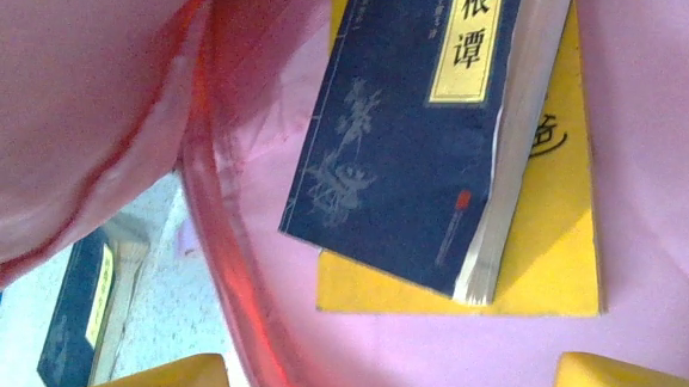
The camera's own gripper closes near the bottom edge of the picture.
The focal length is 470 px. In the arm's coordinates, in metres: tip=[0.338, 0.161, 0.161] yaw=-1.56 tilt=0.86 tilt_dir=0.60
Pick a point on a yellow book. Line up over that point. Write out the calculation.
Yellow book: pixel (560, 252)
Spot straight below the gripper: (549, 341)
Offset right in the picture ≈ 0.011 m
Offset up in the picture ≈ 0.035 m
Picture right, in the arm's axes = (cos(yaw), sin(yaw)) = (cos(-1.56), sin(-1.56)) = (0.011, -1.000)
Picture up, in the arm's axes = (-sin(yaw), cos(yaw)) = (1.000, 0.011)
Move = offset right × picture right + offset up × picture up = 0.011 × (0.011, -1.000) + 0.035 × (1.000, 0.011) = (0.035, -0.011) m
Target = tip + move = (0.338, 0.161) + (0.035, -0.011) = (0.373, 0.150) m
Distance to move = √(0.035² + (-0.011)²) = 0.037 m
Already lined up (within 0.02 m)? 0.037 ≥ 0.02, so no
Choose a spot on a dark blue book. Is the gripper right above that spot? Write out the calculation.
Dark blue book: pixel (407, 116)
Spot straight below the gripper: (549, 341)
Offset right in the picture ≈ -0.046 m
Offset up in the picture ≈ 0.099 m
Picture right, in the arm's axes = (cos(yaw), sin(yaw)) = (cos(-1.56), sin(-1.56)) = (0.011, -1.000)
Picture up, in the arm's axes = (-sin(yaw), cos(yaw)) = (1.000, 0.011)
Move = offset right × picture right + offset up × picture up = -0.046 × (0.011, -1.000) + 0.099 × (1.000, 0.011) = (0.098, 0.047) m
Target = tip + move = (0.338, 0.161) + (0.098, 0.047) = (0.436, 0.208) m
Distance to move = √(0.098² + 0.047²) = 0.109 m
Lined up (within 0.02 m)? 0.109 ≥ 0.02, so no
